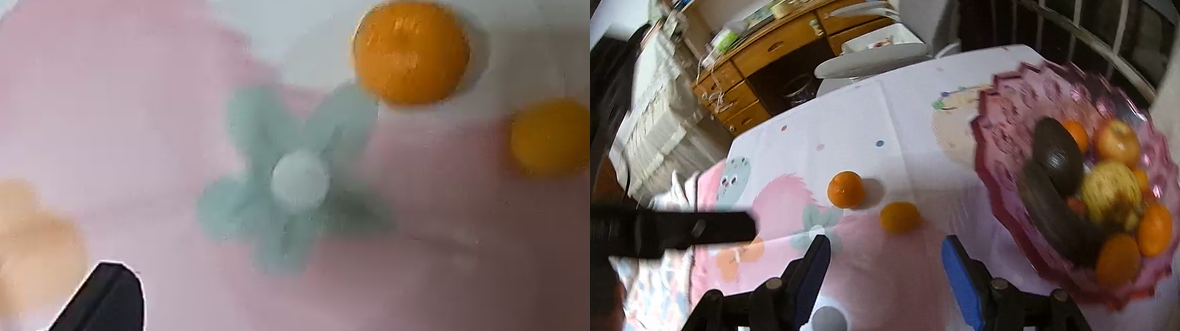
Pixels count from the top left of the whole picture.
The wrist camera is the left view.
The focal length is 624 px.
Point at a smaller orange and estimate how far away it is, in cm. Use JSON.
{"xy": [555, 136], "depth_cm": 22.3}
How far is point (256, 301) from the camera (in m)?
0.22
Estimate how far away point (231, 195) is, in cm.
22.1
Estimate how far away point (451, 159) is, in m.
0.24
